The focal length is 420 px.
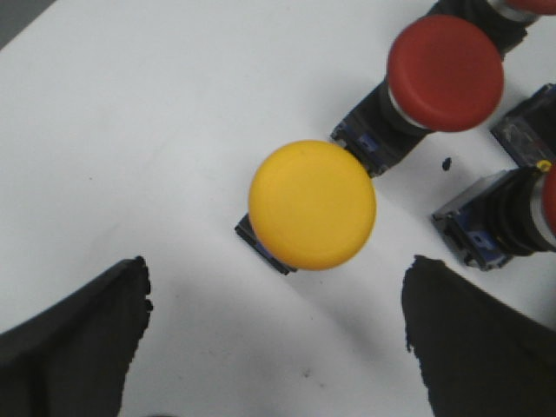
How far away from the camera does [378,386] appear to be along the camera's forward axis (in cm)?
19.1

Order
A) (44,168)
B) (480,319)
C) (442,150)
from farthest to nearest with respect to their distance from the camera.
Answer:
(442,150) > (44,168) > (480,319)

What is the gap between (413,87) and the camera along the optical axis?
0.441ft

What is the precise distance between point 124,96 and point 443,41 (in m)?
0.14

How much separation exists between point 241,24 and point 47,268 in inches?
5.65

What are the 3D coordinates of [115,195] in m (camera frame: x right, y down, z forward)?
(-0.073, 0.003, 0.192)

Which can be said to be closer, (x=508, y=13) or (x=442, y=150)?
(x=508, y=13)

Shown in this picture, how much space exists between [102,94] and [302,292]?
0.13m

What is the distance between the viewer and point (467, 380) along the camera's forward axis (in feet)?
0.28

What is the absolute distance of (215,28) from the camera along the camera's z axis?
0.21 m

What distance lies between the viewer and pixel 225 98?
206mm

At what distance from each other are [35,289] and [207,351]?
0.254ft

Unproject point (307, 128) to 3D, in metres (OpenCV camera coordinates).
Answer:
(0.014, -0.030, 0.208)

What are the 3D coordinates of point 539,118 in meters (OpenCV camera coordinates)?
(0.115, -0.031, 0.189)

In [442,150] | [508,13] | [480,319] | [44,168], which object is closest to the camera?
[480,319]

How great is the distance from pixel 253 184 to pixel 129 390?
115 millimetres

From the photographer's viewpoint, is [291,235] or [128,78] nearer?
[291,235]

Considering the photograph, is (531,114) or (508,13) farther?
(531,114)

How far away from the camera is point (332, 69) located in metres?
0.21

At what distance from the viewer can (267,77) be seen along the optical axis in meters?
0.21

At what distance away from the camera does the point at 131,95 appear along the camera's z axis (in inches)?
7.90

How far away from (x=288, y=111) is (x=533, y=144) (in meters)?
0.12

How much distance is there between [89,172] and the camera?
0.19m
